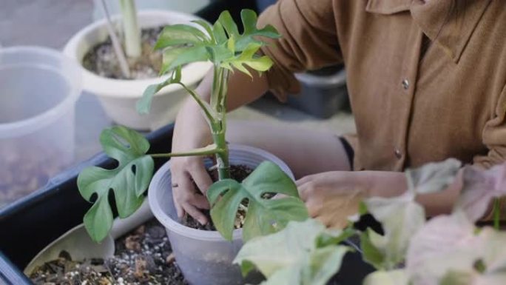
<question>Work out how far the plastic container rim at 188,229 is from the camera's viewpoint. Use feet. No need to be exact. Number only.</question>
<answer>5</answer>
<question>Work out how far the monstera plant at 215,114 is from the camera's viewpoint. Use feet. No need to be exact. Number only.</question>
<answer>4</answer>
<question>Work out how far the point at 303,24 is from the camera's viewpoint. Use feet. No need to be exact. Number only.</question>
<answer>5</answer>
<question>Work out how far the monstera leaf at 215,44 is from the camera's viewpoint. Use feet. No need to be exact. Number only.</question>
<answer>4</answer>
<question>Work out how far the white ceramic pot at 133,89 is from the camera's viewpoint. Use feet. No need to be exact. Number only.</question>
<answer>6</answer>
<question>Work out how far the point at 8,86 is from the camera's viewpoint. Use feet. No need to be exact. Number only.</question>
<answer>7</answer>
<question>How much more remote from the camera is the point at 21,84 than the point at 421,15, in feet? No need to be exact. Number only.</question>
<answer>2</answer>
